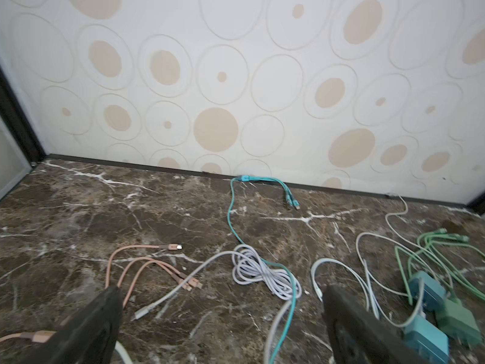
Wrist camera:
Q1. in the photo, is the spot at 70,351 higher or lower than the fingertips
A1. The spot at 70,351 is lower in the photo.

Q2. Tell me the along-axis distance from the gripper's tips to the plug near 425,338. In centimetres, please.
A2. 10 cm more.

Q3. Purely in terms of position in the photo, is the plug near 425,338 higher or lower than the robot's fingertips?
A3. In the photo, the plug near 425,338 appears lower than the robot's fingertips.

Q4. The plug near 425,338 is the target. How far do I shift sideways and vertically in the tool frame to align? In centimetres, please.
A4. It's 29 cm to the right and 23 cm down in the gripper's frame.

